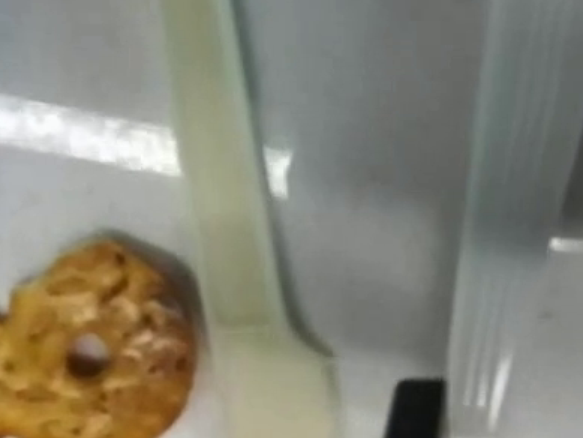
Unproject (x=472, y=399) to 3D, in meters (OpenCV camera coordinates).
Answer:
(0.028, 0.028, 0.169)

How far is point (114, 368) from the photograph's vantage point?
0.171 meters

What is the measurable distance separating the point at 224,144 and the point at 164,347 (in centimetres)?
3.2

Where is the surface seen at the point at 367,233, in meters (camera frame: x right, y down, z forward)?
(0.011, 0.002, 0.162)

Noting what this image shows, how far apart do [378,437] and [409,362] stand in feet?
0.049

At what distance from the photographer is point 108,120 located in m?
0.162

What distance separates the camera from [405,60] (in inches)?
5.99

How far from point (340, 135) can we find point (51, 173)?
4.2cm

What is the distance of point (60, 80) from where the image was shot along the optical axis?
0.528 ft

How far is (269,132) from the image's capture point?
0.159m

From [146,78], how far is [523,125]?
5.2 centimetres

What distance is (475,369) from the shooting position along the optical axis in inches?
6.57

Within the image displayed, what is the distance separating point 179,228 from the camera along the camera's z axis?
16.6cm

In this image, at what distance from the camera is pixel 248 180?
6.33 inches
